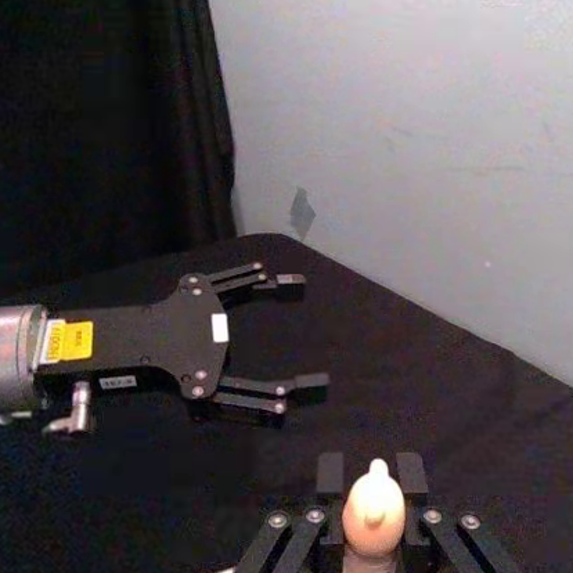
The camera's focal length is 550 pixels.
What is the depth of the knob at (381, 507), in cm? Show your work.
Physical span ≈ 1.4 cm
Edge pixels: (345, 505), (405, 509)
Apparent span = √((405 − 345)² + (509 − 505)²) = 60 px
Depth = focal length × physical span / apparent span = 550 × 1.4 / 60 = 12.8 cm
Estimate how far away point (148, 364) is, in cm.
28.2
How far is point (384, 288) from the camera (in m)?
0.639
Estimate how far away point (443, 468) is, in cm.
37.9
